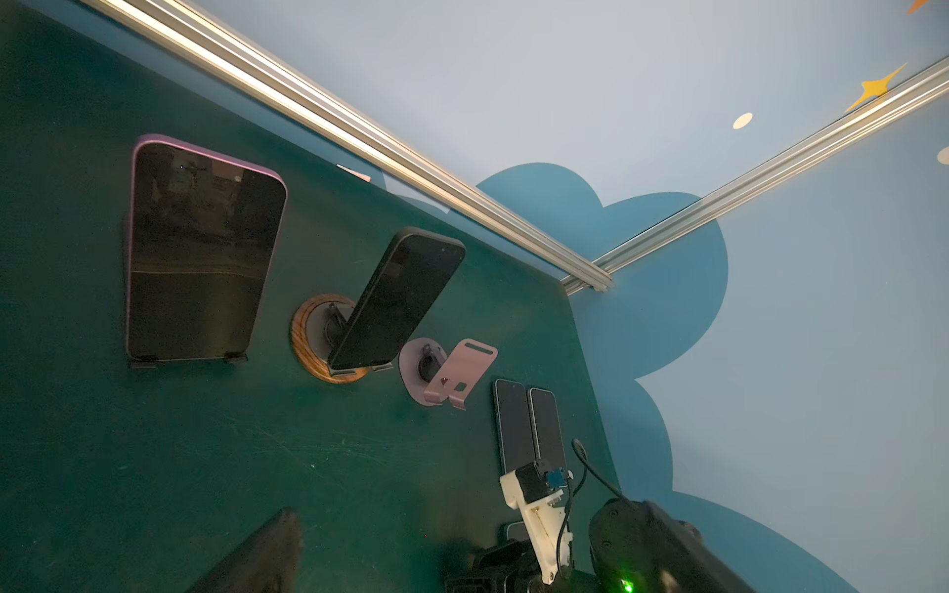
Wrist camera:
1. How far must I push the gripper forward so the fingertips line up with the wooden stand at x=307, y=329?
23.0 cm
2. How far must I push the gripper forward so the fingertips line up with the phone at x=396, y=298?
18.9 cm
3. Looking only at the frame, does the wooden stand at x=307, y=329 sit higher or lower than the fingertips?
Higher
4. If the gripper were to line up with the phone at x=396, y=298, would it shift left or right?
Left
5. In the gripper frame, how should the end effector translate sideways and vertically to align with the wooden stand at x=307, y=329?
Left: 15.3 cm / down: 5.7 cm
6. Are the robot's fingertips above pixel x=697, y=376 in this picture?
No
